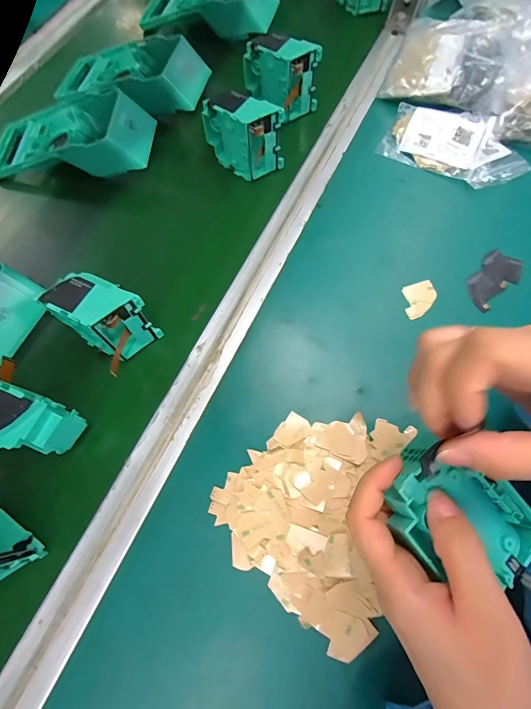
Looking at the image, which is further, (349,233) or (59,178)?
(59,178)

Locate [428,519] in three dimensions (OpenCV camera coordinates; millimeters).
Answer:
(83, 83, 184)

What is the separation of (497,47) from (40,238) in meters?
0.579

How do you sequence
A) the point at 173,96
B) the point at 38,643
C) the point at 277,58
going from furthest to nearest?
1. the point at 173,96
2. the point at 277,58
3. the point at 38,643

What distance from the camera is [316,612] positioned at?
0.268m

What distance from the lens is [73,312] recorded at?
0.279 m

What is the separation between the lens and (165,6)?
0.525 m

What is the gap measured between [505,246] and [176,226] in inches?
14.93

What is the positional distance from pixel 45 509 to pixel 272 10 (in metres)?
0.643

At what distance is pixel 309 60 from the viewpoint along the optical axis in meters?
0.387

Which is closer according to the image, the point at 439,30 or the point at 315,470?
the point at 315,470

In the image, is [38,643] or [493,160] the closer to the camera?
[38,643]

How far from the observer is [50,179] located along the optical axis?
425mm

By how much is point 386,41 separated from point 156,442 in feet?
1.941

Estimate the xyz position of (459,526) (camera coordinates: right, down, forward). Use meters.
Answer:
(0.094, 0.084, 0.175)

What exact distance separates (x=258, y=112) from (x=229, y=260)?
0.616 feet

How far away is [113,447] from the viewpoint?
0.339 m

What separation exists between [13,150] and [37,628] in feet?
1.562

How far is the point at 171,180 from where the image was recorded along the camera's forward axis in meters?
0.441

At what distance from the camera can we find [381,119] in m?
0.421

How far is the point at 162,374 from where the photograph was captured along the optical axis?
356 mm

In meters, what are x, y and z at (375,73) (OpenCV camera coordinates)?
(0.144, -0.366, 0.455)

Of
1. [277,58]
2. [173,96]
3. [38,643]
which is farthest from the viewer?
[173,96]
